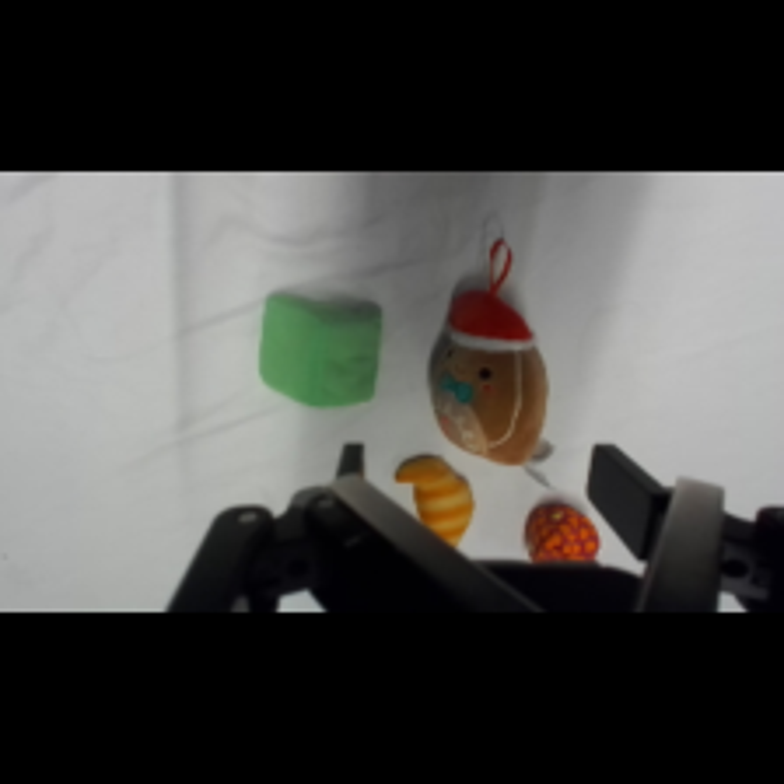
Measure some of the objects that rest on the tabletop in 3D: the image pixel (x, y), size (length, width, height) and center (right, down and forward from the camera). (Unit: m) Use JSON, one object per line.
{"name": "brown gingerbread plush toy", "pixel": [488, 383], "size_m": [0.161, 0.082, 0.091], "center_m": [0.074, -0.033, 0.344]}
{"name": "green cube", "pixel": [313, 351], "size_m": [0.099, 0.087, 0.039], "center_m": [-0.061, -0.035, 0.364]}
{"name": "orange striped toy", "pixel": [446, 505], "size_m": [0.090, 0.055, 0.029], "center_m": [0.047, 0.103, 0.422]}

